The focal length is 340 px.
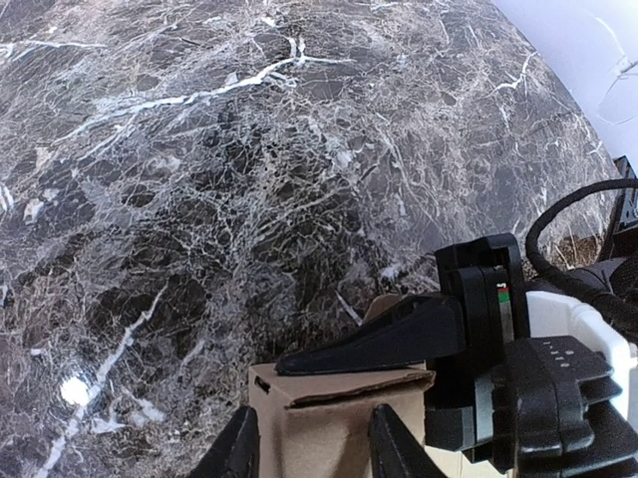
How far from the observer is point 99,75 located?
189mm

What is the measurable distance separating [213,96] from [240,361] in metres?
0.167

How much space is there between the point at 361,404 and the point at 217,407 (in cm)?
9.8

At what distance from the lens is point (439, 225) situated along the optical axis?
0.232 m

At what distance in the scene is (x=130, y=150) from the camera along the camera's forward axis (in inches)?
7.22

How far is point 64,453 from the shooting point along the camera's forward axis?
0.129 m

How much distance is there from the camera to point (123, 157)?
0.595 ft

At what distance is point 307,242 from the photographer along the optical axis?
20.1cm

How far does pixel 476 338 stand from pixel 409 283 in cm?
10.5

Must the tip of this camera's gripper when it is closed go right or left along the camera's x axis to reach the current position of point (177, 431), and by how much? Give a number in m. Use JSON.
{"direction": "left", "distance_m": 0.073}

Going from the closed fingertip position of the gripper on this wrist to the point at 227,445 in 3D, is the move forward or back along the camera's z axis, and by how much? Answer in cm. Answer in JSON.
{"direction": "back", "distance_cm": 2.3}

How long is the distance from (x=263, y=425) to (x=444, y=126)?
256 millimetres

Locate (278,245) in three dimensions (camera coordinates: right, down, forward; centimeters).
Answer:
(-1.8, 0.3, 19.6)

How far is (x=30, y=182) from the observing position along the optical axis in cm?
16.0

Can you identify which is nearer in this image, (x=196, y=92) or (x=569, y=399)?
(x=569, y=399)

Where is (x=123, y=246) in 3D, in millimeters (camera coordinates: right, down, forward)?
(-103, 3, 170)

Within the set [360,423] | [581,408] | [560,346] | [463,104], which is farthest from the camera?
[463,104]

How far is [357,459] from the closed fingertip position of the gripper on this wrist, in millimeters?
24

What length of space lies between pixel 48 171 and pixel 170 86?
0.323ft

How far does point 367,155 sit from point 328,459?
18.9cm

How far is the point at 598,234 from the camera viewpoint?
11.99 inches

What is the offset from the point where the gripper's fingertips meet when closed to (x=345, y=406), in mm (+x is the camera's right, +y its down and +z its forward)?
(9, -2, 6)

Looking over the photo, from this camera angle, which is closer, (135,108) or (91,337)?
(91,337)

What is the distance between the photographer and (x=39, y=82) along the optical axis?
17.4 centimetres

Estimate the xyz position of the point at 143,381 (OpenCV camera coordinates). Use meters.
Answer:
(-0.088, 0.075, 0.155)

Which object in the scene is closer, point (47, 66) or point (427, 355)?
point (427, 355)

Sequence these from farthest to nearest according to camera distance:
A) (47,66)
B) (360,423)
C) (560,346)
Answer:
(47,66) > (360,423) > (560,346)
